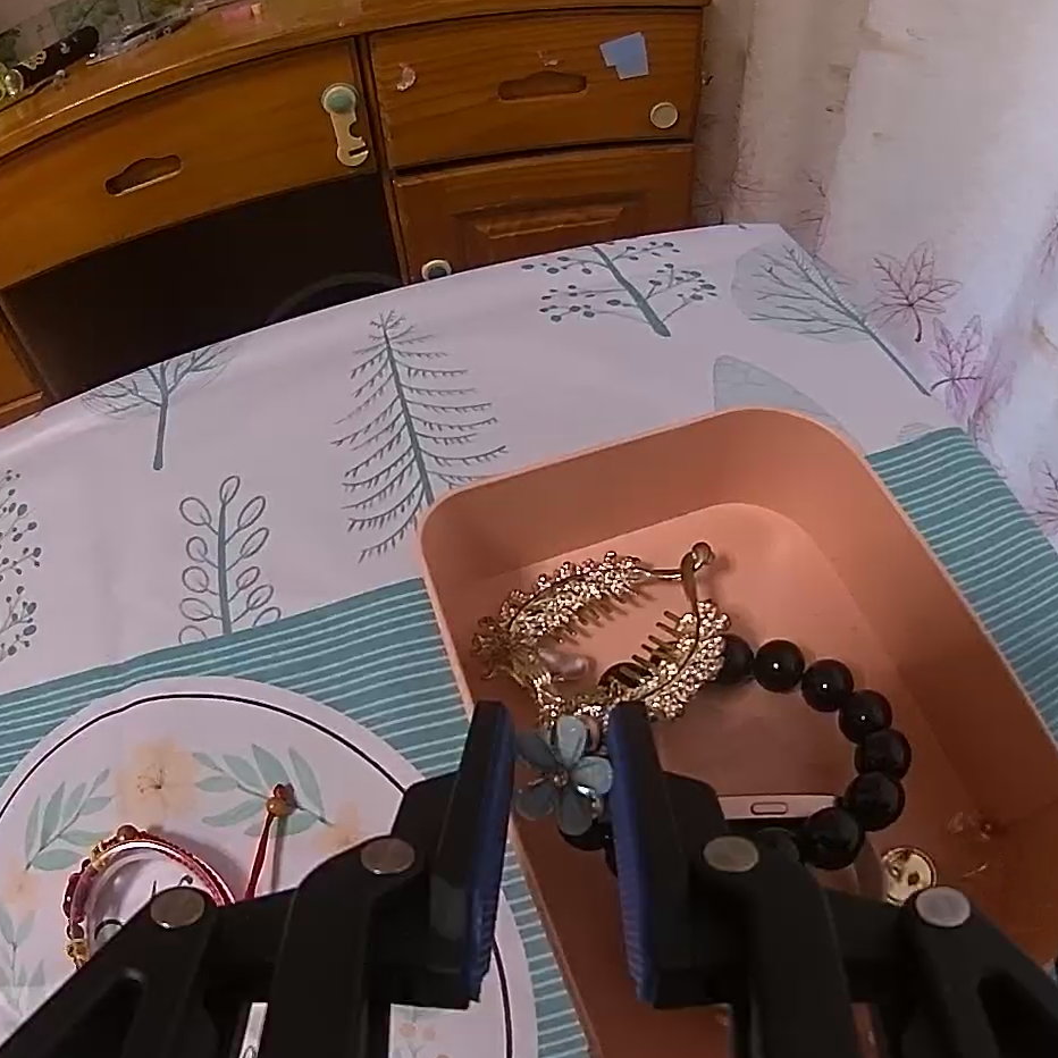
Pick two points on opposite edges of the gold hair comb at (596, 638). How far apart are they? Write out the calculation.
True span ≈ 7.2 cm
Edges: (475, 651), (727, 626)
Span in pixels = √((727 - 475)² + (651 - 626)²) = 253 px
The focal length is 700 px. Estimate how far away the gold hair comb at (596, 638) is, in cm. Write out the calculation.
Distance = focal length × true span / span in pixels = 700 × 7.2 / 253 = 19.9 cm
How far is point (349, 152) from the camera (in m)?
0.61
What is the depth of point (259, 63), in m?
0.51
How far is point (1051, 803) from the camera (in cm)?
13.8
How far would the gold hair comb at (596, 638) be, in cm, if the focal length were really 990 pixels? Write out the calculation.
Distance = focal length × true span / span in pixels = 990 × 7.2 / 253 = 28.2 cm
